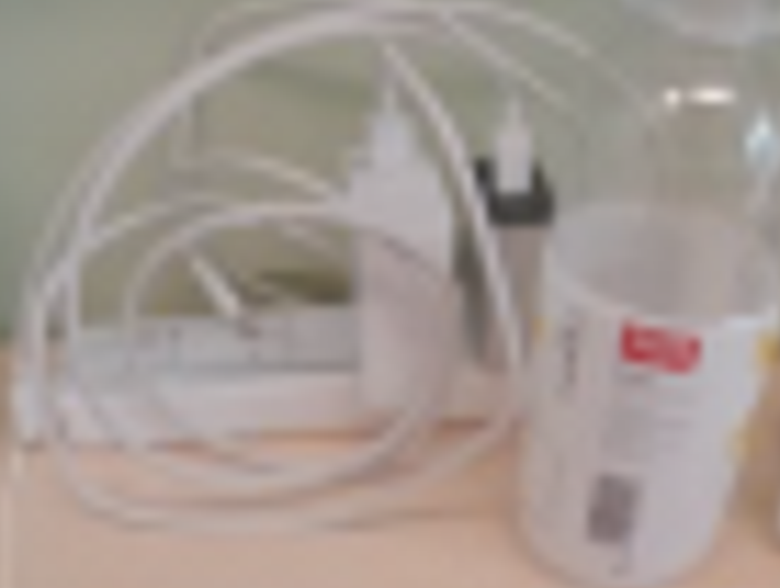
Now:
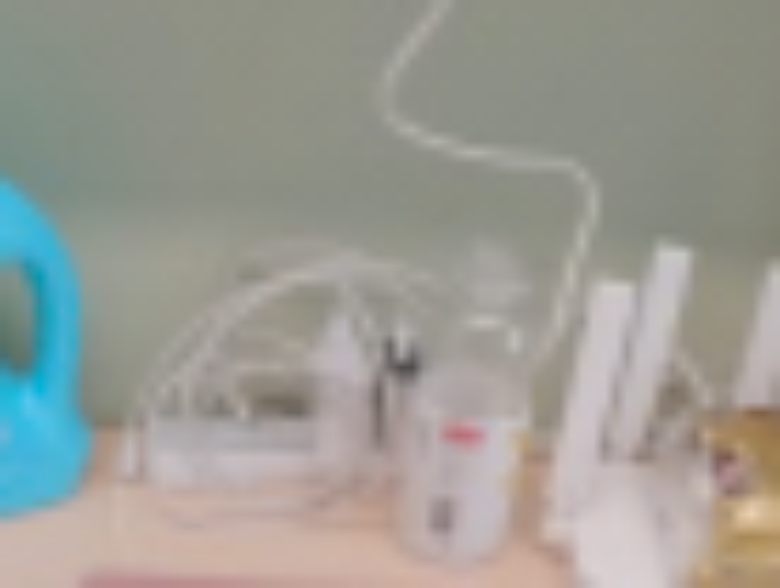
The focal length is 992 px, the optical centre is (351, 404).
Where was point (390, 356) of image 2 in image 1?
[487, 189]
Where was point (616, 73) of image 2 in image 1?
out of view
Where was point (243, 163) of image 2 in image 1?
out of view
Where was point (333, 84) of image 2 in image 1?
out of view
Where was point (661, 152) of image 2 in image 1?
out of view
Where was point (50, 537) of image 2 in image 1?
out of view
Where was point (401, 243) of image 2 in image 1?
out of view
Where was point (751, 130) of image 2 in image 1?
out of view
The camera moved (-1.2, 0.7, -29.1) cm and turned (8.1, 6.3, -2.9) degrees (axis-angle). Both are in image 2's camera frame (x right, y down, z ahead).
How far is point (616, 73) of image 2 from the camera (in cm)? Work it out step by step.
In image 1: out of view, so can't triangulate
Depth ≈ 58.2 cm
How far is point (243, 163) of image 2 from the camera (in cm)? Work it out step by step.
In image 1: out of view, so can't triangulate
Depth ≈ 59.8 cm
